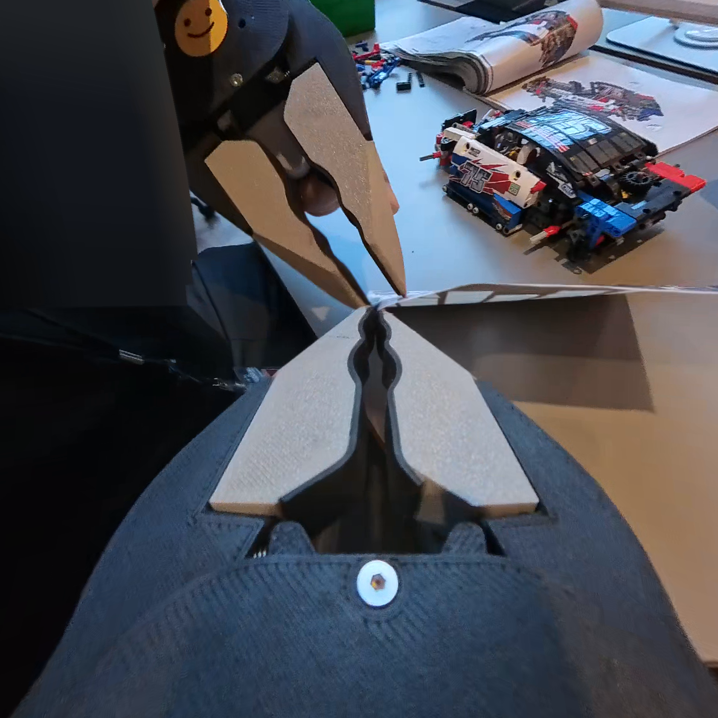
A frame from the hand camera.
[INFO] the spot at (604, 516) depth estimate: 6 centimetres
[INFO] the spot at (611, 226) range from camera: 23 centimetres
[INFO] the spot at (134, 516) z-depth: 7 centimetres
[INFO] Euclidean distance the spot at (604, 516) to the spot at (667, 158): 45 centimetres
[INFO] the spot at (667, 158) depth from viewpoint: 33 centimetres
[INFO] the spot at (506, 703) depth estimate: 4 centimetres
